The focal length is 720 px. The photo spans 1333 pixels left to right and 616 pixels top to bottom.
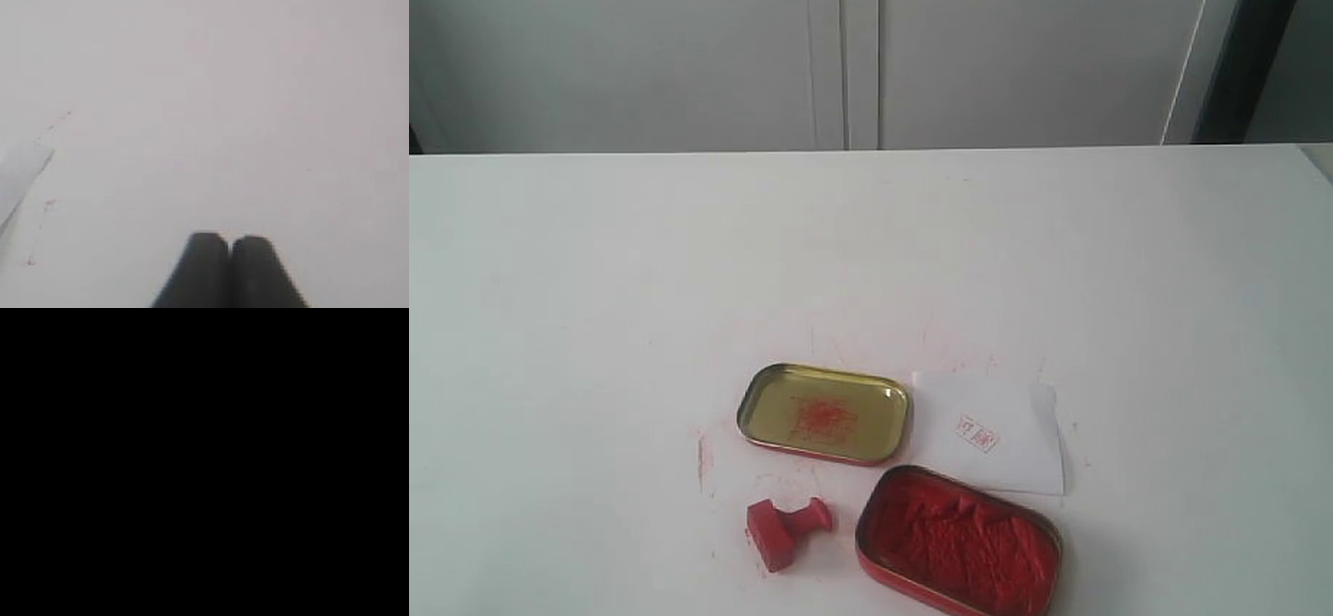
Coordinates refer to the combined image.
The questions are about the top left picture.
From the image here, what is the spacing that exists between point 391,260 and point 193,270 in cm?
24.7

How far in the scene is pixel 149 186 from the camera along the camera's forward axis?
14.66 inches

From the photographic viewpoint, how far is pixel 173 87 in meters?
0.435

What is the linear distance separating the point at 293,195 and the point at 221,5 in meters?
0.196

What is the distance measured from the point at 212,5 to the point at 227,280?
1.416 ft

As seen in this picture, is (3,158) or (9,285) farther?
(3,158)

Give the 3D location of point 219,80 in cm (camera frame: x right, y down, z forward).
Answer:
(0.9, -4.5, 44.0)

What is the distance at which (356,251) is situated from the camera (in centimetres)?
33.7

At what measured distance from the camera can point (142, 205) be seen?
0.363 m

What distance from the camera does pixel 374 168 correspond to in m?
0.378

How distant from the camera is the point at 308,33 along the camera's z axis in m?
0.480

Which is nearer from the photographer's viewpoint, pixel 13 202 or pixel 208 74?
pixel 13 202

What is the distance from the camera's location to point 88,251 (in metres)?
0.342

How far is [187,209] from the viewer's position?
360 millimetres

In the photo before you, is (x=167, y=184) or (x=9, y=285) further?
(x=167, y=184)

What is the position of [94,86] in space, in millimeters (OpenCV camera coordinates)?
(-66, -41, 438)

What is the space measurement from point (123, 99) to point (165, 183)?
0.251ft
